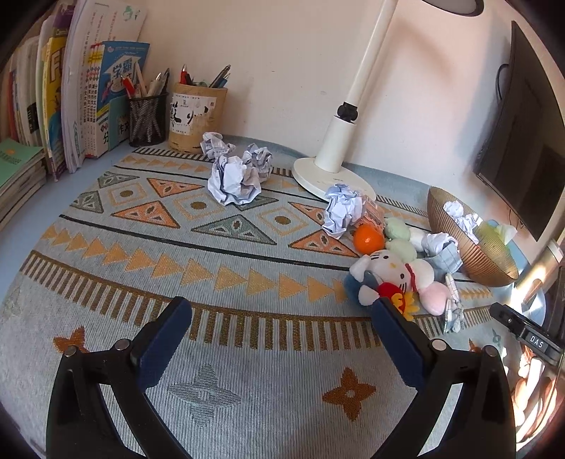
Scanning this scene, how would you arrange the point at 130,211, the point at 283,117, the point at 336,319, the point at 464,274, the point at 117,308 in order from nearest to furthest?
the point at 117,308, the point at 336,319, the point at 130,211, the point at 464,274, the point at 283,117

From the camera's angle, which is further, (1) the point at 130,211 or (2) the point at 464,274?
(2) the point at 464,274

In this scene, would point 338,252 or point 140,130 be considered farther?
point 140,130

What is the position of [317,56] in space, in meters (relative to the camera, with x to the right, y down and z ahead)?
(0.070, -0.332, 0.296)

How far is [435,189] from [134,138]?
0.603 meters

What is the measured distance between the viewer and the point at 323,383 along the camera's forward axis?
0.402 ft

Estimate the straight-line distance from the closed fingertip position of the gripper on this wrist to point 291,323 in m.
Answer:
0.041

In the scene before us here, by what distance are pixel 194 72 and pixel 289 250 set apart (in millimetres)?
379

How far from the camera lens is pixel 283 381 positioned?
119 millimetres

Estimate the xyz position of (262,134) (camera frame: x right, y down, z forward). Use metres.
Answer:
(-0.036, -0.203, 0.401)

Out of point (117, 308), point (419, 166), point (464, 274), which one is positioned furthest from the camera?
point (419, 166)

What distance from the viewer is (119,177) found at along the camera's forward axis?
9.20 inches

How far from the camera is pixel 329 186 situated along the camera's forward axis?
32.0 centimetres

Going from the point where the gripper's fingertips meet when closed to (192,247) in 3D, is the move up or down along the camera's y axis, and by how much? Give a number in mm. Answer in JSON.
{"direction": "up", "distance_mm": 24}

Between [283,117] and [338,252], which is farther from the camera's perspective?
[283,117]

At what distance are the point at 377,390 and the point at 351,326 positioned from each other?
0.061 m

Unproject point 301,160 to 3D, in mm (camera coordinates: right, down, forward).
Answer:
(38, -137, 376)

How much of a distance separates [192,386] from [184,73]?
406 mm

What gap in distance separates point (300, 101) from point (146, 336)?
42.6cm

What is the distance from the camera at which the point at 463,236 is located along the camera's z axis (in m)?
0.228

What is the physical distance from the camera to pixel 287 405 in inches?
4.20

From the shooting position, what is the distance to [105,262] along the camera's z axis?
14.1 centimetres

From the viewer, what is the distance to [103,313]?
11.2cm

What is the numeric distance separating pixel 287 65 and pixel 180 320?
1.383 feet

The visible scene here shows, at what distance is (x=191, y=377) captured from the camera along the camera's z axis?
105 millimetres

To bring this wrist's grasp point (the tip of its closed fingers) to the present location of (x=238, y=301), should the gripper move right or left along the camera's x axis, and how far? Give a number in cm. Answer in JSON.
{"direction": "left", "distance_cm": 3.2}

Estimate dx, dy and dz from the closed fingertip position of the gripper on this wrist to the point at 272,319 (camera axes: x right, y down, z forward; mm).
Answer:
(-6, 28, 23)
